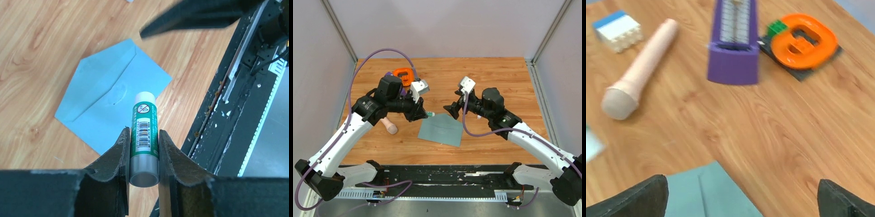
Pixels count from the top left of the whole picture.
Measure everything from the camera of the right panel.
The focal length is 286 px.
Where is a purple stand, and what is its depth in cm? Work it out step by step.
Pixel: (733, 37)
Edge pixels: (710, 36), (757, 38)
Size in pixels = sqrt((757 - 710)**2 + (38 - 36)**2) = 47 px
Physical size ~ 7.6 cm
Distance = focal length * physical size / size in pixels = 286 * 7.6 / 47 = 46.2 cm
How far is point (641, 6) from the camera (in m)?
0.595
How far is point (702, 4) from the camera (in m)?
0.615
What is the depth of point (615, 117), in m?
0.439
